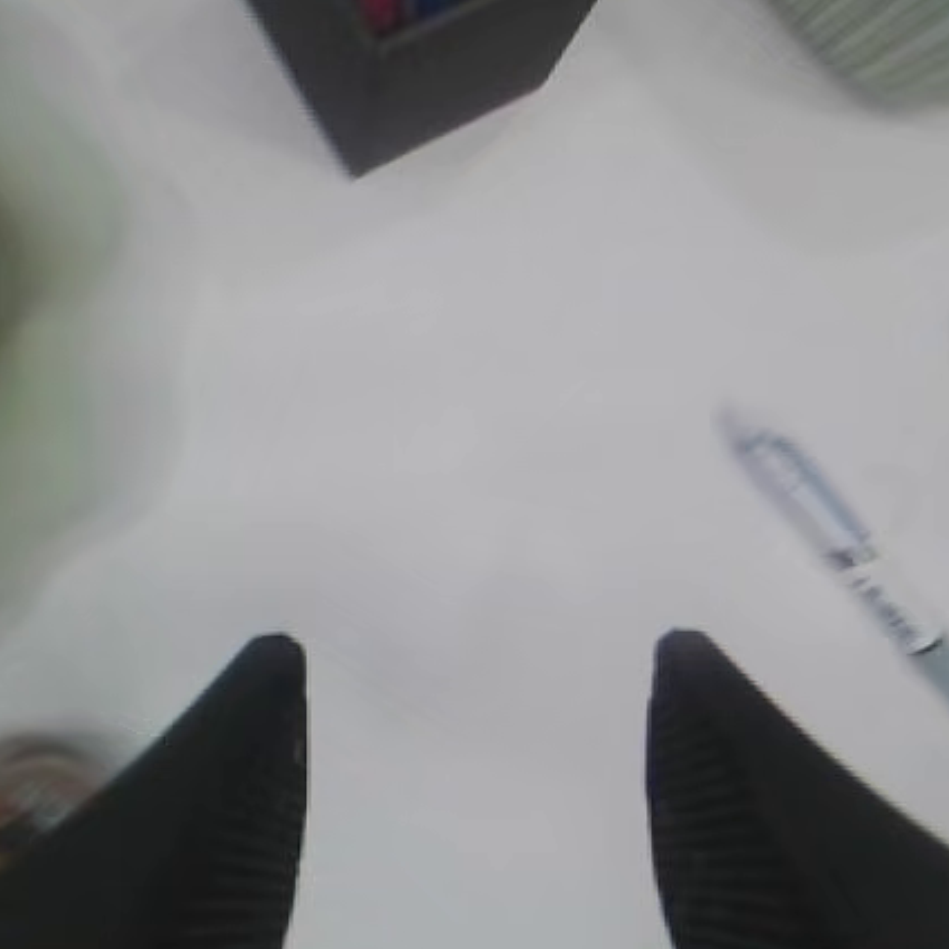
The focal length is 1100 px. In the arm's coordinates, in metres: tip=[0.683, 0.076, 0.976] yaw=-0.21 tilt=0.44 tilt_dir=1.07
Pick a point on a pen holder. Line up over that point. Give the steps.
Pen holder: at (392, 90)
Going straight down, the gripper lands at: (376, 568)
Offset right in the image ~ -0.001 m
Offset up in the image ~ 0.118 m
Image right, in the arm's axes = (cos(yaw), sin(yaw)) = (cos(-0.21), sin(-0.21)) = (0.978, -0.208)
Image up, in the arm's axes = (-sin(yaw), cos(yaw)) = (0.208, 0.978)
Move = offset right * image right + offset up * image up = -0.001 * (0.978, -0.208) + 0.118 * (0.208, 0.978) = (0.024, 0.116) m
Goal = tip + move = (0.683, 0.076) + (0.024, 0.116) = (0.707, 0.192) m
Distance to move = sqrt(0.024**2 + 0.116**2) = 0.118 m
Lined up to begin with (within 0.02 m)? 0.118 >= 0.02, so no
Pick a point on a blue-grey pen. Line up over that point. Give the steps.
Blue-grey pen: at (775, 459)
Going straight down, the gripper lands at: (376, 568)
Offset right in the image ~ 0.125 m
Offset up in the image ~ 0.033 m
Image right, in the arm's axes = (cos(yaw), sin(yaw)) = (cos(-0.21), sin(-0.21)) = (0.978, -0.208)
Image up, in the arm's axes = (-sin(yaw), cos(yaw)) = (0.208, 0.978)
Move = offset right * image right + offset up * image up = 0.125 * (0.978, -0.208) + 0.033 * (0.208, 0.978) = (0.129, 0.006) m
Goal = tip + move = (0.683, 0.076) + (0.129, 0.006) = (0.812, 0.082) m
Distance to move = sqrt(0.129**2 + 0.006**2) = 0.129 m
Lined up to begin with (within 0.02 m)? 0.129 >= 0.02, so no
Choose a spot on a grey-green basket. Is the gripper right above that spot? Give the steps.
Grey-green basket: at (923, 23)
Going straight down, the gripper lands at: (376, 568)
Offset right in the image ~ 0.145 m
Offset up in the image ~ 0.150 m
Image right, in the arm's axes = (cos(yaw), sin(yaw)) = (cos(-0.21), sin(-0.21)) = (0.978, -0.208)
Image up, in the arm's axes = (-sin(yaw), cos(yaw)) = (0.208, 0.978)
Move = offset right * image right + offset up * image up = 0.145 * (0.978, -0.208) + 0.150 * (0.208, 0.978) = (0.173, 0.117) m
Goal = tip + move = (0.683, 0.076) + (0.173, 0.117) = (0.856, 0.193) m
Distance to move = sqrt(0.173**2 + 0.117**2) = 0.209 m
Lined up (within 0.02 m)? 0.209 >= 0.02, so no
